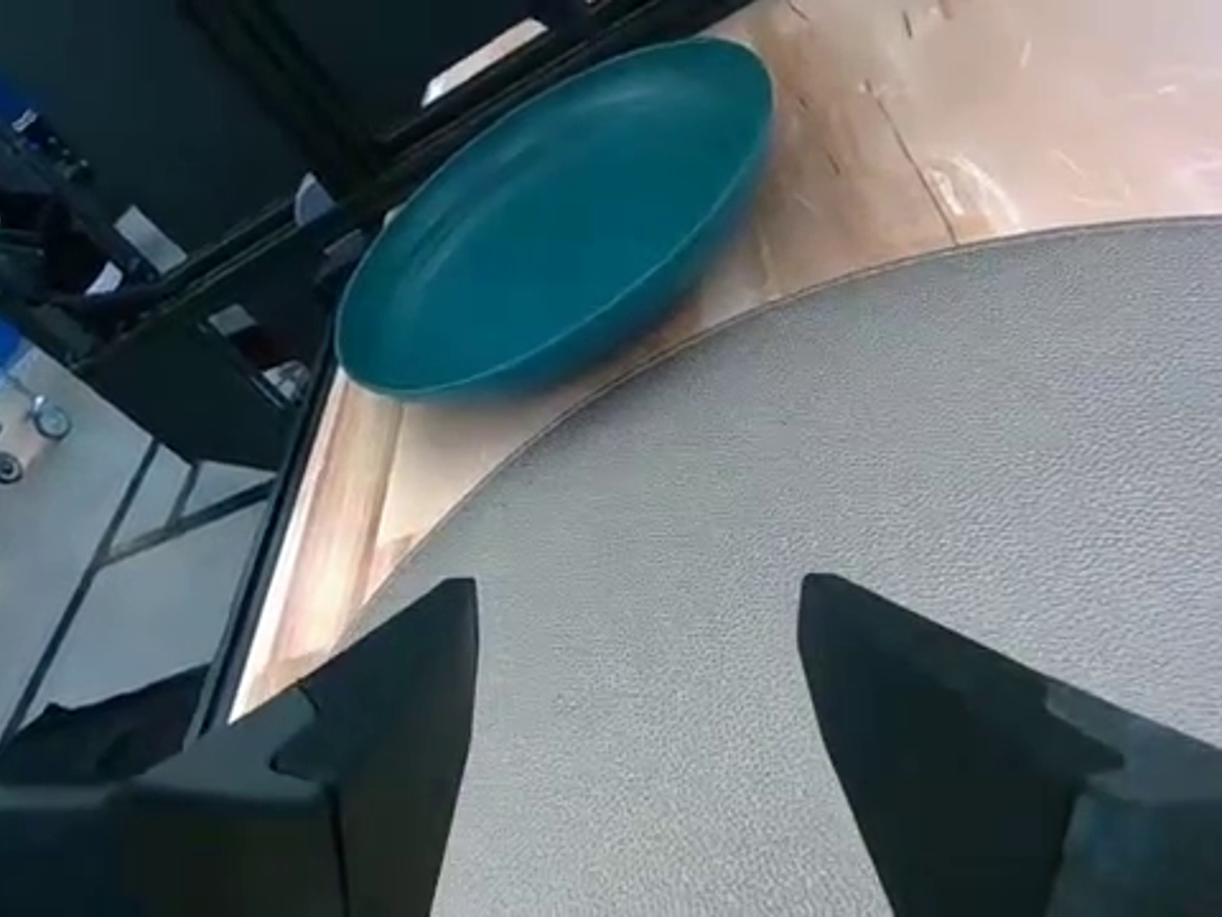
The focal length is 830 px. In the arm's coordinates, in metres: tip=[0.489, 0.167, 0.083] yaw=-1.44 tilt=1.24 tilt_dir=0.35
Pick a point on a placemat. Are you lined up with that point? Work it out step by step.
Placemat: pixel (961, 459)
Going straight down, the gripper lands at: (838, 826)
Offset right in the image ≈ 0.049 m
Offset up in the image ≈ 0.074 m
Image right, in the arm's axes = (cos(yaw), sin(yaw)) = (cos(-1.44), sin(-1.44)) = (0.130, -0.991)
Image up, in the arm's axes = (-sin(yaw), cos(yaw)) = (0.991, 0.130)
Move = offset right × image right + offset up × image up = 0.049 × (0.130, -0.991) + 0.074 × (0.991, 0.130) = (0.080, -0.039) m
New position = tip + move = (0.489, 0.167) + (0.080, -0.039) = (0.569, 0.128) m
Distance to move = √(0.080² + (-0.039)²) = 0.089 m
Lined up (within 0.02 m)? 0.089 ≥ 0.02, so no
